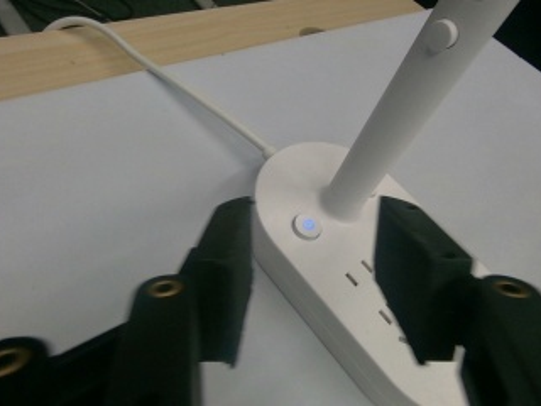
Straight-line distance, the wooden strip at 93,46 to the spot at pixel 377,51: 277 millimetres.
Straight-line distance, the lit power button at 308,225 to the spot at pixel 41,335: 137 millimetres.
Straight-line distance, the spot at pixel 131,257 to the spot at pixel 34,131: 108 millimetres.
